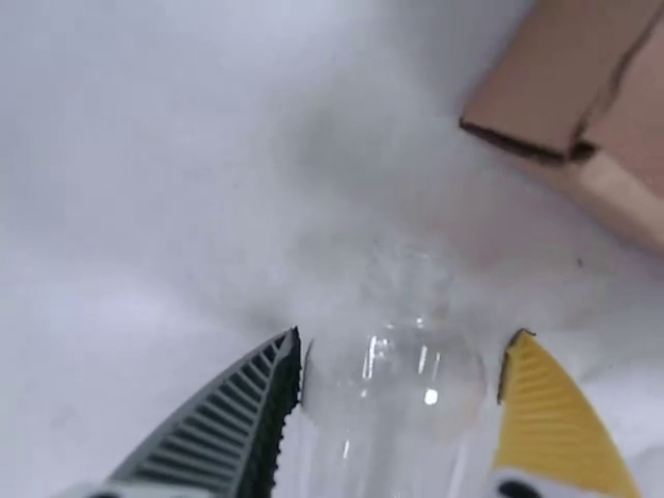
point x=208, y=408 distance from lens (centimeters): 9
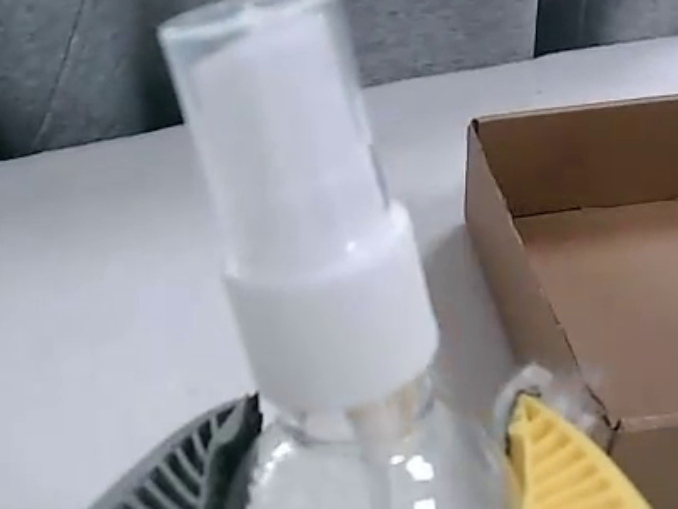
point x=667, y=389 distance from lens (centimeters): 27
